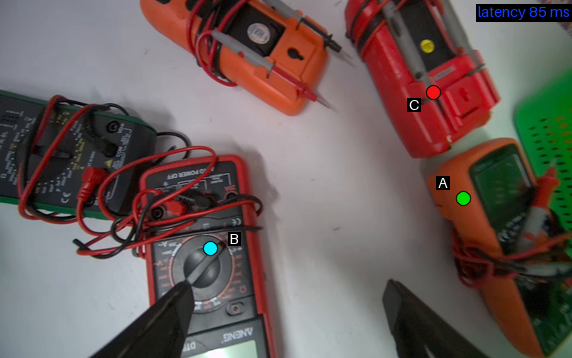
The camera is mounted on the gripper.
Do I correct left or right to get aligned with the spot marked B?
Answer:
Left
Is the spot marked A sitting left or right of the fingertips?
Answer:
Right
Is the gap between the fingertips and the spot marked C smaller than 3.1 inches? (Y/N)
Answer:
N
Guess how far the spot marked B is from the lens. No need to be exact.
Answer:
6 inches
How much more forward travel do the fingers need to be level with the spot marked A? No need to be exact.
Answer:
3 inches
